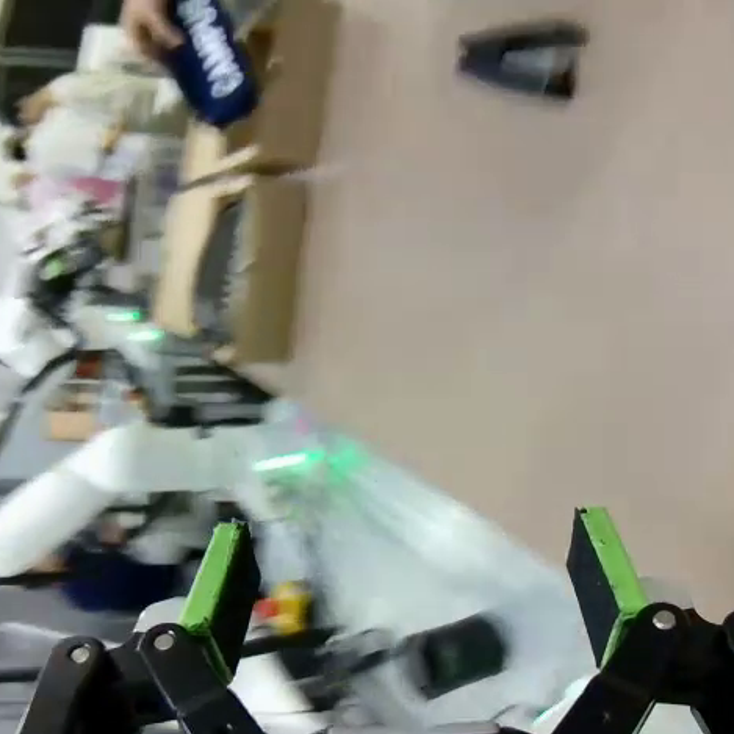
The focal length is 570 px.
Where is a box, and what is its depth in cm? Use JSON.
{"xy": [215, 285], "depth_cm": 80.1}
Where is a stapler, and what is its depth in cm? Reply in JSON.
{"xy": [528, 58], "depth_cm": 37.4}
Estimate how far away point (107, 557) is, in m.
2.672
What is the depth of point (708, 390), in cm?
29.4
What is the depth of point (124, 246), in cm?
234.2
